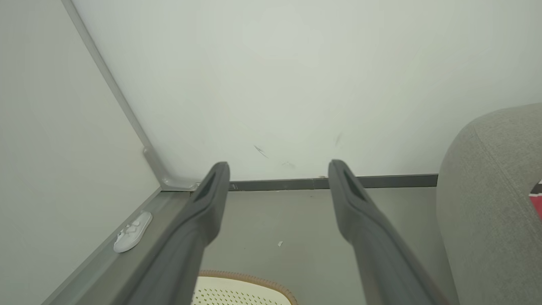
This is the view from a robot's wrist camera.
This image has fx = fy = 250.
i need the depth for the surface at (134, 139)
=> Around 906 millimetres.
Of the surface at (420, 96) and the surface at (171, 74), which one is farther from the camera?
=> The surface at (171, 74).
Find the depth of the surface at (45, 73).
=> Around 659 millimetres.
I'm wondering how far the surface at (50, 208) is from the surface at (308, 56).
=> Around 802 millimetres.
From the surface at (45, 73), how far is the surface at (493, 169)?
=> Around 1000 millimetres.
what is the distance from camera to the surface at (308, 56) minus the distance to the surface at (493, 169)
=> Around 310 millimetres.
